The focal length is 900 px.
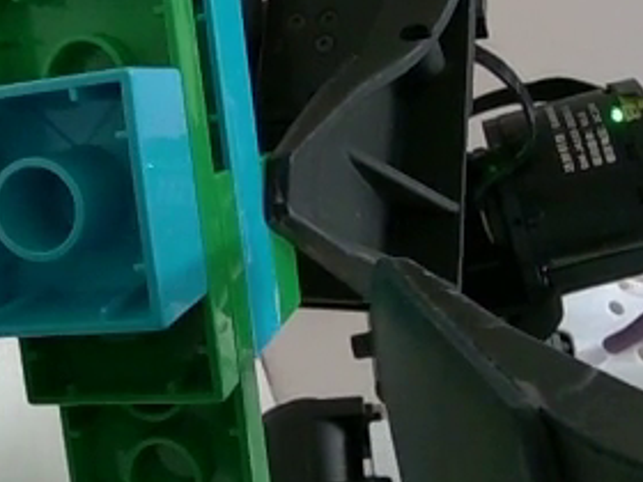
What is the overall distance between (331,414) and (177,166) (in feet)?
1.377

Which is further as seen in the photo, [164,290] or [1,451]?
[1,451]

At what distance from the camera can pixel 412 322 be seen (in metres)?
0.129

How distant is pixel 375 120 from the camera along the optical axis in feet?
0.706

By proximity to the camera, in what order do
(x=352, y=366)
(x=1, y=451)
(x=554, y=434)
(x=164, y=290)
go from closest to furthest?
1. (x=554, y=434)
2. (x=164, y=290)
3. (x=1, y=451)
4. (x=352, y=366)

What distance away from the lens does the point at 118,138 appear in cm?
11.0

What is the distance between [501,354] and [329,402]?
0.430 metres

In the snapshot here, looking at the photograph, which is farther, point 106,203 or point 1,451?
point 1,451

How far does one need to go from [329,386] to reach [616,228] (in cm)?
58.8

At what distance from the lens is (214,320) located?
125 millimetres

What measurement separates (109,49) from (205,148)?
19mm

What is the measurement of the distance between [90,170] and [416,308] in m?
0.049

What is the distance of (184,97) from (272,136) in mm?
133

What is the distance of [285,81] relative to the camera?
10.12 inches

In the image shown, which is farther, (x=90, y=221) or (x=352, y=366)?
(x=352, y=366)

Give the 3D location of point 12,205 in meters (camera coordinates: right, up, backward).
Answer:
(-0.039, 0.004, -0.109)

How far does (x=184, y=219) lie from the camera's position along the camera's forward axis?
0.378ft

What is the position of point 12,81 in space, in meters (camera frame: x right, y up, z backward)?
(-0.045, 0.023, -0.127)

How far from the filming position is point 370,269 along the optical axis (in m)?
0.192

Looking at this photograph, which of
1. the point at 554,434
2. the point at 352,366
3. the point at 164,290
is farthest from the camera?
the point at 352,366

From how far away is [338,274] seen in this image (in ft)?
0.630

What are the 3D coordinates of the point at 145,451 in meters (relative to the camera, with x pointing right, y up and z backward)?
(-0.027, -0.032, -0.139)

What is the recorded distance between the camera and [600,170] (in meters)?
0.297
